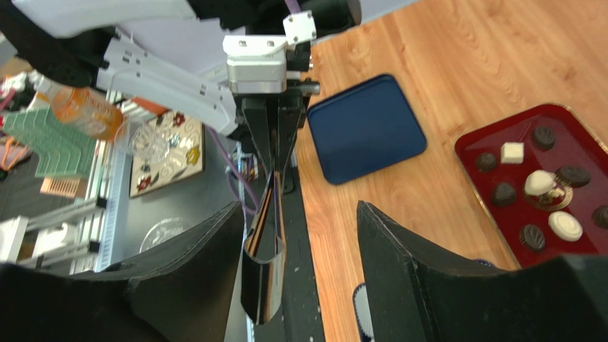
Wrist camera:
Which way should I jog the tool to line it up with the red tray seen at <468, 153>, left or right?
right

you're the gripper. is the chocolate seen at <504, 194> less than 20 centimeters from your fingertips?
No.

Estimate the camera's range to the red tray seen at <468, 153>. (in cm) Number only.
48.3

